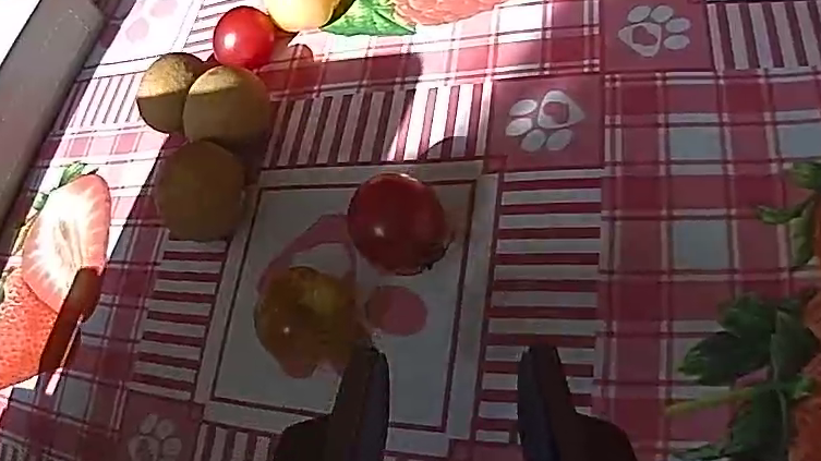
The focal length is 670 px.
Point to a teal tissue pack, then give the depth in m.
I don't see the teal tissue pack anywhere in the frame.
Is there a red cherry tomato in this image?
yes
